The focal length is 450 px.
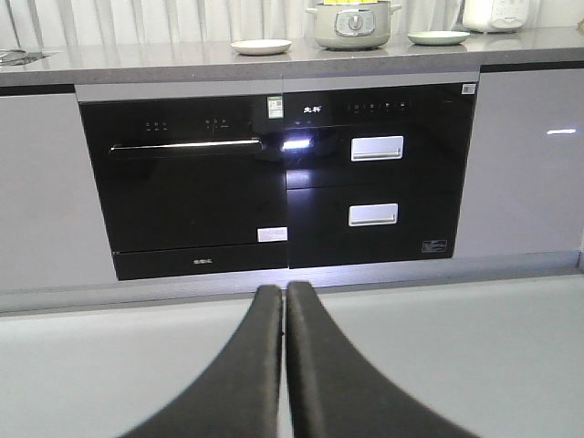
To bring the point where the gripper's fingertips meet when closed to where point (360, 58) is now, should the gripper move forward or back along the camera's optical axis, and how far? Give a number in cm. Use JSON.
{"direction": "forward", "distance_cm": 116.0}

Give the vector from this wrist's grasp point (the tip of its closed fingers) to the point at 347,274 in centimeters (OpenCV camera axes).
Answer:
(23.5, 23.3, 149.2)

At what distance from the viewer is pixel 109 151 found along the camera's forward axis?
133.2 cm

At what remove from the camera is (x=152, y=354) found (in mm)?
1362

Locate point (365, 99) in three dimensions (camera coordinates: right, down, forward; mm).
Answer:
(250, -301, 1340)

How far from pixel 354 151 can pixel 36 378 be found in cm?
114.4

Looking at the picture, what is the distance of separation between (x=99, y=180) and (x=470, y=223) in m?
1.222

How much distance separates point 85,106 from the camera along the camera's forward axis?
127.6cm

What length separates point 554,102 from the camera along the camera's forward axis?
54.25 inches

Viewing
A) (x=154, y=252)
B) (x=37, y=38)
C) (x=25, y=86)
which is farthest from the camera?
(x=37, y=38)

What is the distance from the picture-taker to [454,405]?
3.798 feet

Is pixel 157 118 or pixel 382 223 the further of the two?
pixel 382 223

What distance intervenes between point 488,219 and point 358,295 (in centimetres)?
51.6

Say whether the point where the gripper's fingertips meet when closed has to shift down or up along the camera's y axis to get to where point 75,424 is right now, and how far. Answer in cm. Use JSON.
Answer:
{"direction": "down", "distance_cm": 53.3}

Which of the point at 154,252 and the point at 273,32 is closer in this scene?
the point at 154,252

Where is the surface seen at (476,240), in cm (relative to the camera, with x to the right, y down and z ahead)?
(68.3, 13.9, 158.4)

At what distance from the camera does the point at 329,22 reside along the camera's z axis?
4.502 ft

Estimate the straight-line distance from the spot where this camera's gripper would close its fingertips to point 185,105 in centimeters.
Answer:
125.2

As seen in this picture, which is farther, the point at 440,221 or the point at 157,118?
the point at 440,221

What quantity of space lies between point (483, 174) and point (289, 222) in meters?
0.648

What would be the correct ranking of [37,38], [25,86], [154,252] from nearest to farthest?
1. [25,86]
2. [154,252]
3. [37,38]

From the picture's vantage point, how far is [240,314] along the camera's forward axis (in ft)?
4.966

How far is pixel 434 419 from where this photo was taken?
0.199 feet

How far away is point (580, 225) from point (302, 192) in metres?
0.995

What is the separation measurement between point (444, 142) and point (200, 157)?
2.504 feet

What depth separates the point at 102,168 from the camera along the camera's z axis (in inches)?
53.38

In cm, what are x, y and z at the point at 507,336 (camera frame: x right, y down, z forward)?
(68.6, 41.1, 137.7)
